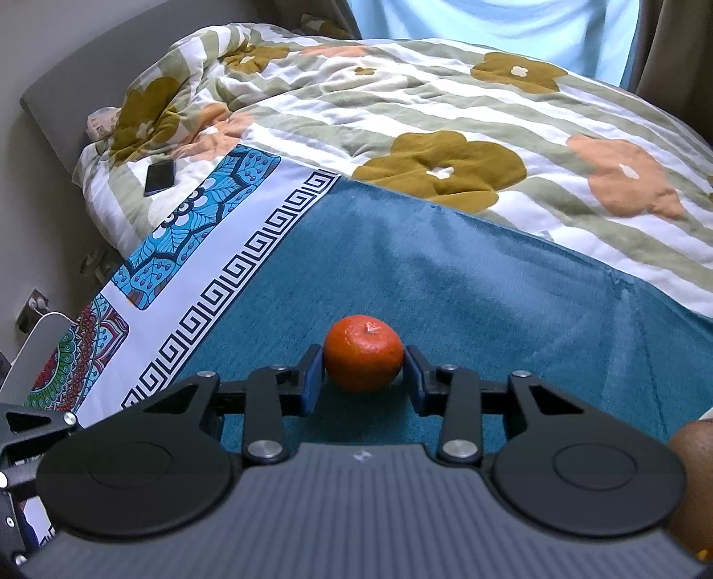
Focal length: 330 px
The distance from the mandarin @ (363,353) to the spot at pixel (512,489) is 93 mm.
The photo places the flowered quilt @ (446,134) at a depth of 596 mm.
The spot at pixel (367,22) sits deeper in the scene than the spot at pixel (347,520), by 1166 mm.
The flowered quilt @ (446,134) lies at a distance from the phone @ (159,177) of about 654 mm.
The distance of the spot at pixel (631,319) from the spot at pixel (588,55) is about 1333 mm.
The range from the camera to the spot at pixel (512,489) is 42 mm.
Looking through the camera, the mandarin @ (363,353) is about 131 mm away.
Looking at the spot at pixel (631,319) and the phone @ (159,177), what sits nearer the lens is the spot at pixel (631,319).
